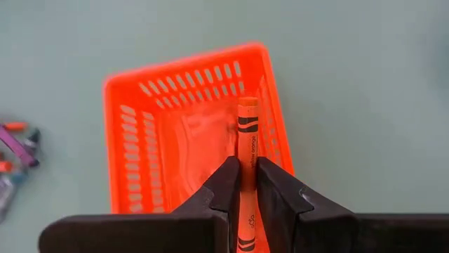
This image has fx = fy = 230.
What's the horizontal offset of the orange tray @ x=140, y=143 from the tool tip in this view? Round it.

8 centimetres to the left

How far past the fingertips, in the pointing direction, is the orange tray @ x=140, y=143? Round it.

6 centimetres

Looking at the wrist feed, should the fingers be moved up or down to point at the orange crayon @ x=246, y=152?

up

Checking: how far is the orange crayon @ x=246, y=152 from my camera right now? Round it.

10 centimetres

